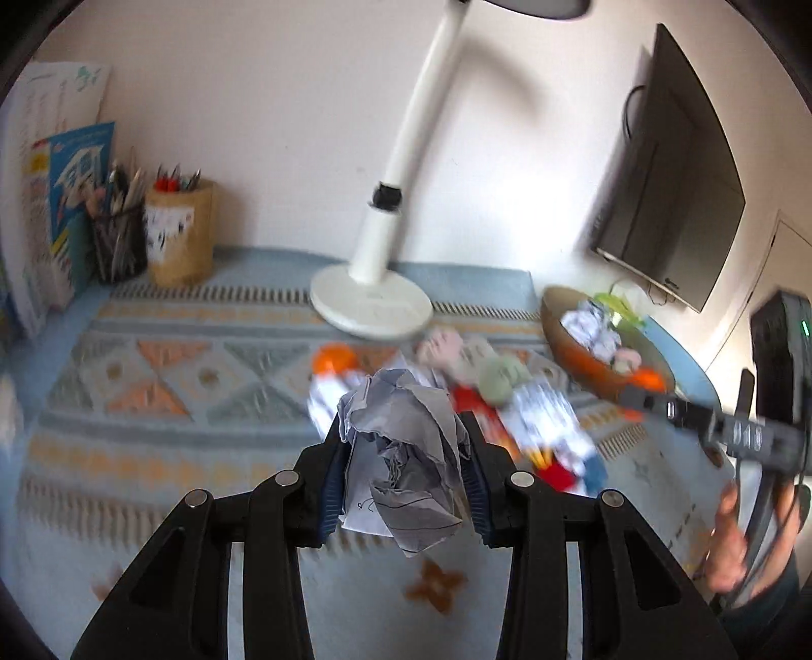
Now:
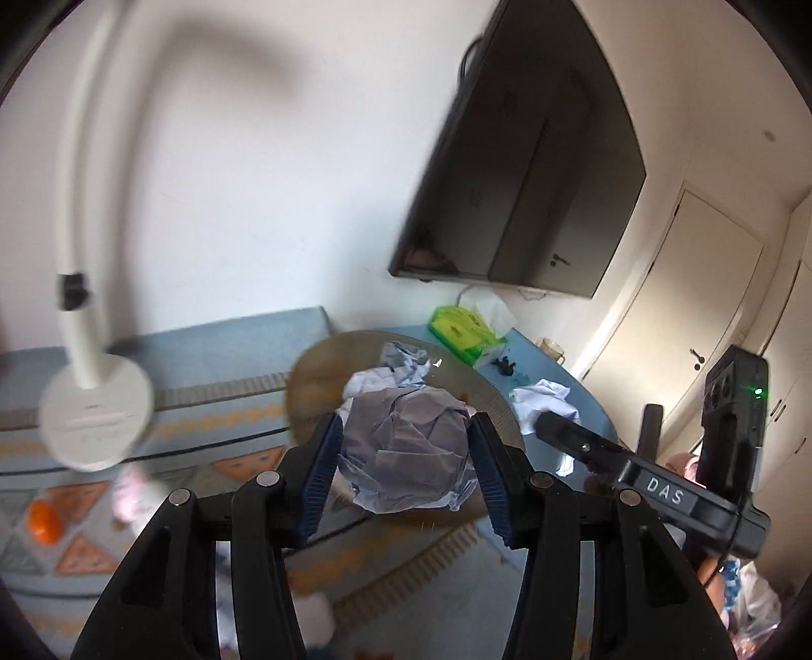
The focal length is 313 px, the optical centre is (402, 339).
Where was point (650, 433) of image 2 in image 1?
[746, 396]
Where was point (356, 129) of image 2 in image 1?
[567, 147]
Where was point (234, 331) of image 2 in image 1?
[472, 274]
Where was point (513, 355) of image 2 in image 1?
[650, 336]
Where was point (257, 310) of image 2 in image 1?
[488, 263]
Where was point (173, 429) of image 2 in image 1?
[446, 324]
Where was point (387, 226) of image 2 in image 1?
[577, 219]
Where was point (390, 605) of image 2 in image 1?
[608, 459]
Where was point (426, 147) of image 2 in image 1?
[604, 167]
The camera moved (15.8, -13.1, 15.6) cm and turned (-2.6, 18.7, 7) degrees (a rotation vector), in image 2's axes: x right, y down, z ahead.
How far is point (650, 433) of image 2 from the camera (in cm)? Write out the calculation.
In image 1: (746, 396)
Lens distortion: too large to triangulate
Depth ≈ 33.0 cm
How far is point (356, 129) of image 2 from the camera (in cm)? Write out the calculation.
In image 1: (567, 147)
Lens distortion: too large to triangulate
Depth ≈ 31.5 cm
